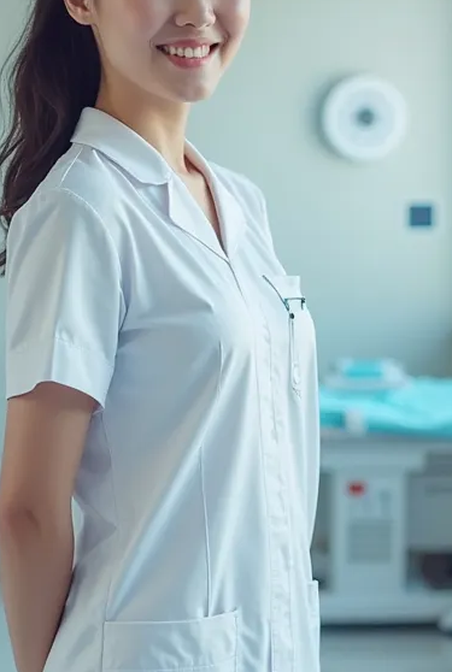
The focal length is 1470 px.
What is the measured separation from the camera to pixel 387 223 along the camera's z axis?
4.87 m

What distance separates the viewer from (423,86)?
4.84 m

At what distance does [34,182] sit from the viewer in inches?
54.4

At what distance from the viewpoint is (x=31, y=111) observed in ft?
4.65

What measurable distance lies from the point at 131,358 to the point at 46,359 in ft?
0.30

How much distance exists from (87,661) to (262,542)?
0.61 ft

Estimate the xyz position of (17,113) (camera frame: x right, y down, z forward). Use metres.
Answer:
(-0.20, -0.22, 1.43)

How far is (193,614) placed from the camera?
1251mm

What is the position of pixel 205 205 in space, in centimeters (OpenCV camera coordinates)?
(-2, -13, 144)

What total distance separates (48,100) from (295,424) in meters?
0.39

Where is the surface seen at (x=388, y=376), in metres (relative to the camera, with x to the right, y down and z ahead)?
(0.50, 0.12, 4.50)

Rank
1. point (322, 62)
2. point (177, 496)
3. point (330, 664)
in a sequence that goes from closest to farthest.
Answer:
point (177, 496) → point (330, 664) → point (322, 62)

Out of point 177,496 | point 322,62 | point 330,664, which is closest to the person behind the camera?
point 177,496

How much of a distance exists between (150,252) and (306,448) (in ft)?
0.96

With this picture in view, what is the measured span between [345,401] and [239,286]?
3.03 metres

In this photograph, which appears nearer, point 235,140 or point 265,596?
point 265,596

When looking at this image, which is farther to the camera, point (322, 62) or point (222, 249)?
point (322, 62)

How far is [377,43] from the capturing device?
4.80 metres

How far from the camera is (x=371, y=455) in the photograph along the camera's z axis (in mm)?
4230

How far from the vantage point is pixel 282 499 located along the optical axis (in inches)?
52.6

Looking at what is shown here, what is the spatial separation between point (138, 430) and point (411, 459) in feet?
10.0

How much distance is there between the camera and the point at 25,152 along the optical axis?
141 centimetres

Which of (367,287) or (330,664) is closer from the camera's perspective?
(330,664)
